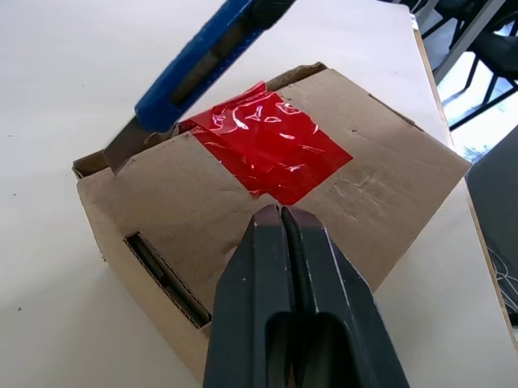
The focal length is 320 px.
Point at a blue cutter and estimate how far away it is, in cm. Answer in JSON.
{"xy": [239, 20], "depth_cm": 8.1}
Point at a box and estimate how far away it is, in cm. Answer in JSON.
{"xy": [170, 218], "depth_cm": 10.0}
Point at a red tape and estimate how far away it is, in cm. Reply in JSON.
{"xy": [265, 141], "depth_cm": 12.8}
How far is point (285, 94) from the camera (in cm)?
15.0
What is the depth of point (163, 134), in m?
0.122
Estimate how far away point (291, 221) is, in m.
0.096
